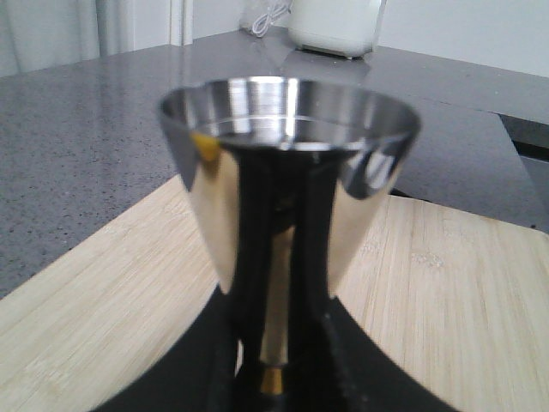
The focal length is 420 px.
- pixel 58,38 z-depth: 603 millimeters
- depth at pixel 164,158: 393 millimeters
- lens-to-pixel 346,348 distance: 77 millimeters
